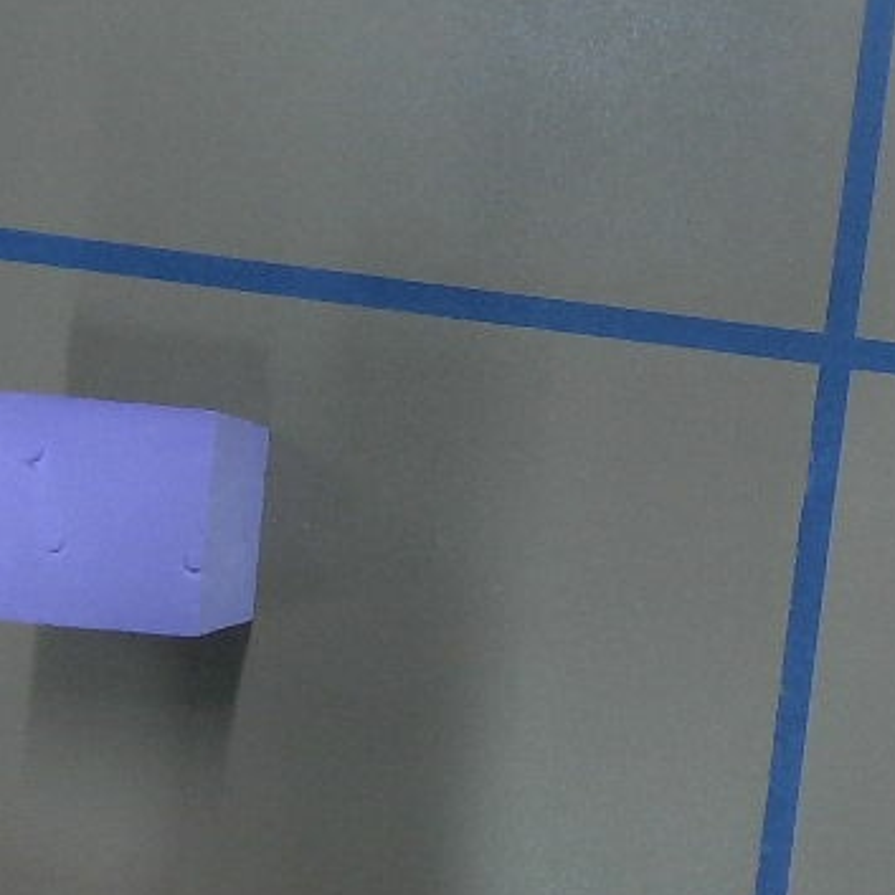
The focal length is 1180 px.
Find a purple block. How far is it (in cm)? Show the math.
Location: (117, 518)
Edge pixels: (107, 628), (129, 403)
Span in the image = √((129 - 107)² + (628 - 403)²) = 226 px
Actual span ≈ 5.9 cm
Distance from the camera = focal length · actual span / span in the image = 1180 · 5.9 / 226 = 30.8 cm
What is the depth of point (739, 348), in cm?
37.4
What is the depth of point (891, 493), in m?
0.38
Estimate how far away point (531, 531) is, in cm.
37.2
